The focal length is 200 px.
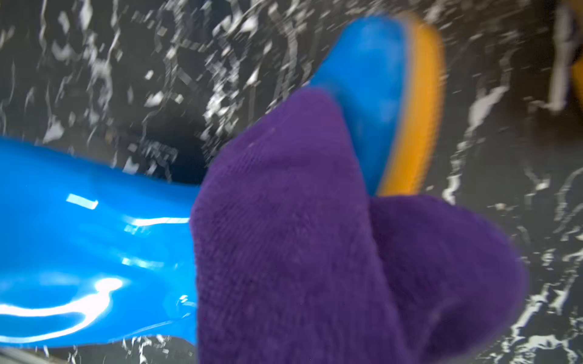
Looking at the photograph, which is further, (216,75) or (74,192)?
(216,75)

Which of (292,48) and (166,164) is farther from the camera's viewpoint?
(166,164)

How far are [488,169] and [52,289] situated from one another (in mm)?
315

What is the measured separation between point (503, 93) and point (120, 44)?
291mm

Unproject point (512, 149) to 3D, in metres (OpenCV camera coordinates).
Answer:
(0.171, -0.024, 0.152)

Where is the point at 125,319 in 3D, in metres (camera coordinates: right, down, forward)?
(-0.117, 0.094, 0.151)

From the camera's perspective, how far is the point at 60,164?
0.374 ft

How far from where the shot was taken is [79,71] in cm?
16.8

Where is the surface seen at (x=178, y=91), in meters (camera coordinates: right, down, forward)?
(-0.085, -0.069, 0.165)

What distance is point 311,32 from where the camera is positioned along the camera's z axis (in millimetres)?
149

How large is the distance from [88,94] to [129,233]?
0.129 metres

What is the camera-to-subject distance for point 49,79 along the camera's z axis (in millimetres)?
171

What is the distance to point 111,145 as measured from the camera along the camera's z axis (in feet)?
0.583

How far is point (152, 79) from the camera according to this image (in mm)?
165

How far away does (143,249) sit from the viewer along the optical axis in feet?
0.435

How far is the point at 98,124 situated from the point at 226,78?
120mm

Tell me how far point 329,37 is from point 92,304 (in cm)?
23.9

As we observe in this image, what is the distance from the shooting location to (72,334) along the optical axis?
0.490 ft

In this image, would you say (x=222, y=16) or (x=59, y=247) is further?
(x=222, y=16)

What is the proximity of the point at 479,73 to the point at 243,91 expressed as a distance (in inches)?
6.76

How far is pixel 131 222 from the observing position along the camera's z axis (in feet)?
0.407
